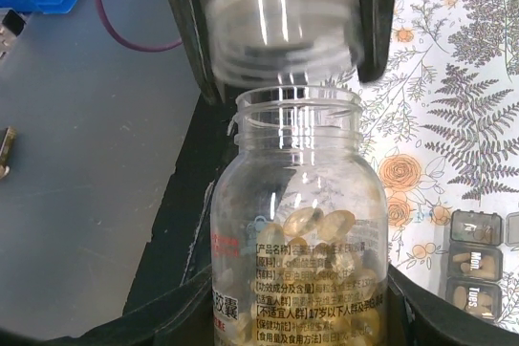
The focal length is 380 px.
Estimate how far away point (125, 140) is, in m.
0.46
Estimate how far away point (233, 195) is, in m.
0.10
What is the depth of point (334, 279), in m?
0.09
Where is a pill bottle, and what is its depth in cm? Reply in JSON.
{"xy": [298, 214], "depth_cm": 9.3}
